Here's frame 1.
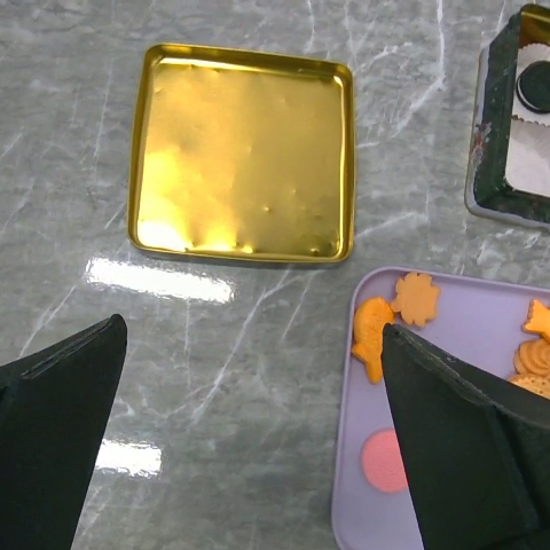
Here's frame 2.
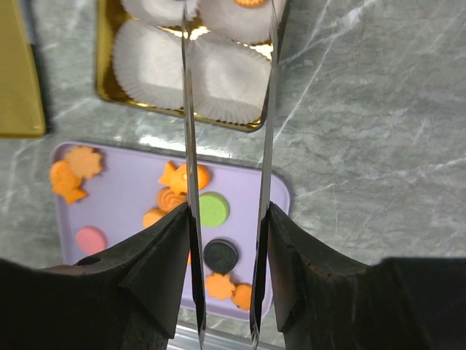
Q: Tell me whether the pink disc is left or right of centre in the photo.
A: left
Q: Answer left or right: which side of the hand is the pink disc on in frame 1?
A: right
